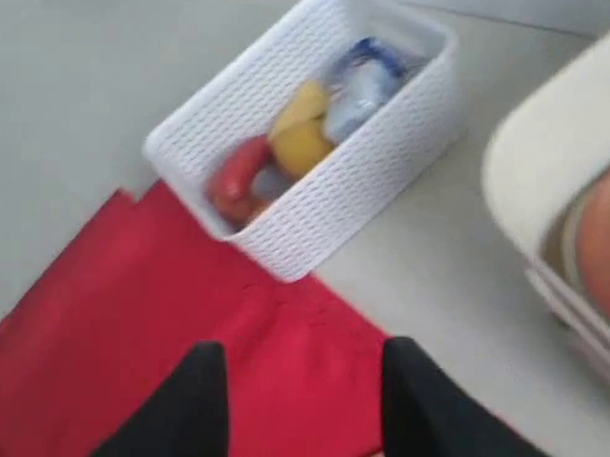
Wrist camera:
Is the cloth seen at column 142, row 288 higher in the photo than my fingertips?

Yes.

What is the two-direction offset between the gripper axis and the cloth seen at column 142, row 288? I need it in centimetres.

You'd move 13 centimetres left and 16 centimetres down.

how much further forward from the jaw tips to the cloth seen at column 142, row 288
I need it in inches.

Around 14 inches to go.

